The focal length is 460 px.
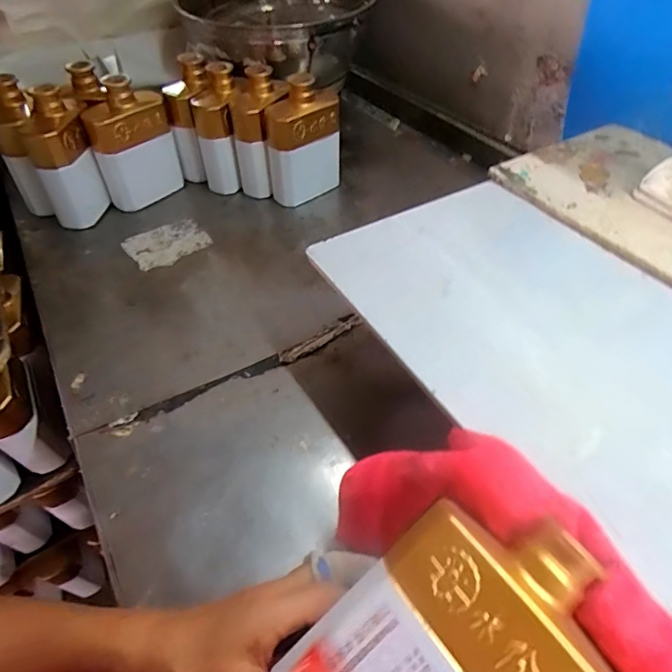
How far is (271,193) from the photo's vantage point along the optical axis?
712 mm

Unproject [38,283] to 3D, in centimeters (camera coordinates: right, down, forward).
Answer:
(-38.5, -6.8, 59.5)

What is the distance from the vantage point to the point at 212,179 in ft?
2.34

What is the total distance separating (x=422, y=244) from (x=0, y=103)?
0.62m

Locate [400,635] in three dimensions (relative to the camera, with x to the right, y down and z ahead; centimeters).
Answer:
(3.1, 14.3, 21.9)

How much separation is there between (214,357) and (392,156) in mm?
488

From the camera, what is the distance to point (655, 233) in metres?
0.42

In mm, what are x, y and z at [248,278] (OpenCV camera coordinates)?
(-113, -74, 590)

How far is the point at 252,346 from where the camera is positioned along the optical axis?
51.8 cm

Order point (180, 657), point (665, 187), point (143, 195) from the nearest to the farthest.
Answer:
point (180, 657)
point (665, 187)
point (143, 195)

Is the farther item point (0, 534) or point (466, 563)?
point (0, 534)

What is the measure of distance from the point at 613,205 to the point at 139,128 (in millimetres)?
602

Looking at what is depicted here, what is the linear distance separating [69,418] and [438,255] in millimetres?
406

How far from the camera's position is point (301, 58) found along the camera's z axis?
0.68m

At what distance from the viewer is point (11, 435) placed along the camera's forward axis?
20.54 inches

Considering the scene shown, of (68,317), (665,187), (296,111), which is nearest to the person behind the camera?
(665,187)

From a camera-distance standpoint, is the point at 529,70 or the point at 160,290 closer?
the point at 160,290

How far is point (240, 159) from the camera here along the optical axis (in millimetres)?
678

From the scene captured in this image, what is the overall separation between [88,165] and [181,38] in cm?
36.4

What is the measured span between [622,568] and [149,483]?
35.3 cm

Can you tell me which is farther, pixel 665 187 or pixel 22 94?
pixel 22 94

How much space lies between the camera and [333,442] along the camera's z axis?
0.43 meters

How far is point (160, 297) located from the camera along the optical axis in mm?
578
